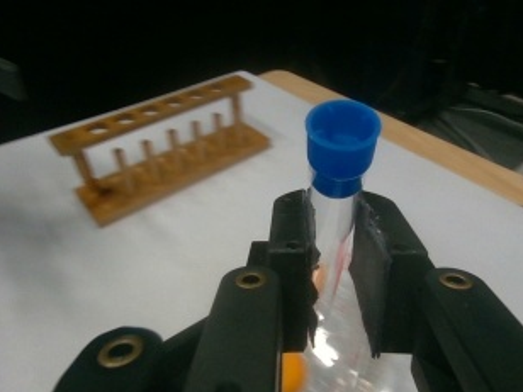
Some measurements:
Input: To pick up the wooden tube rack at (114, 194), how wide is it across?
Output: 4.1 in
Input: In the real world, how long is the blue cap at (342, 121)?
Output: 0.8 in
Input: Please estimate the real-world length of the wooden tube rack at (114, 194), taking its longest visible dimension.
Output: 7.7 in
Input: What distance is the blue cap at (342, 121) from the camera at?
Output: 2.8 in
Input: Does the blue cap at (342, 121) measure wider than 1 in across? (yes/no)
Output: no
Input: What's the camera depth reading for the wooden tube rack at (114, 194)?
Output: 16.2 in
